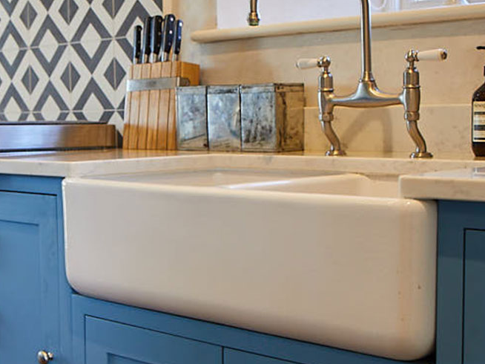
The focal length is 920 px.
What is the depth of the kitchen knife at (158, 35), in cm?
253.1
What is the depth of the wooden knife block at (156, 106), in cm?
247.3
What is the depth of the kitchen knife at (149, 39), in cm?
255.1
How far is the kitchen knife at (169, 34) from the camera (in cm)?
250.4
